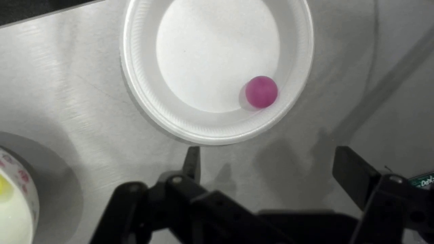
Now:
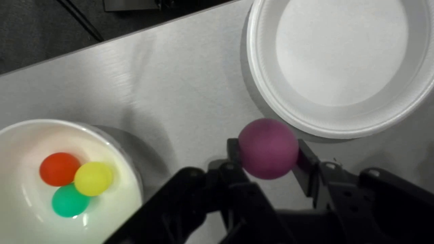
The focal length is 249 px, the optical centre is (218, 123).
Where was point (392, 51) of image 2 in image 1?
[287, 49]
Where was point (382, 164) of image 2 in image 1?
[283, 149]
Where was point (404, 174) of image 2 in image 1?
[300, 157]
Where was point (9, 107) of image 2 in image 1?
out of view
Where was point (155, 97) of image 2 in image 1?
[49, 96]
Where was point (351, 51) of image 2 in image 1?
[251, 48]
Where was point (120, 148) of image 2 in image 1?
[2, 157]
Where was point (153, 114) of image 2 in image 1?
[49, 114]
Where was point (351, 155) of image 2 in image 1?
[256, 143]
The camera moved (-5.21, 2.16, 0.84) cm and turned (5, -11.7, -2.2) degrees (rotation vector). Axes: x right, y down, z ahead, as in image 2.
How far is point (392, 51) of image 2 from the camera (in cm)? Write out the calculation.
In image 1: (287, 49)
Lens distortion: small
Without the rotation = (287, 49) rotated by (-5, 11.7, 2.2) degrees = (346, 71)
Shift in x = 346 - 392 = -46 px
Pixels from centre = 346 - 218 = 128 px
Depth = (focal length × move right - pixels from centre × move ahead) / shift = (249 × (-5.21) - 128 × 0.84) / (-46) = (-1297.29 - 107.52) / (-46) = -1404.81 / (-46) = 30.5 cm
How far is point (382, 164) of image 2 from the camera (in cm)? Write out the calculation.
In image 1: (283, 149)
Lens distortion: small
Without the rotation = (283, 149) rotated by (-5, 11.7, 2.2) degrees = (341, 178)
Shift in x = 341 - 382 = -41 px
Pixels from centre = 341 - 218 = 123 px
Depth = (focal length × move right - pixels from centre × move ahead) / shift = (249 × (-5.21) - 123 × 0.84) / (-41) = (-1297.29 - 103.32) / (-41) = -1400.61 / (-41) = 34.2 cm
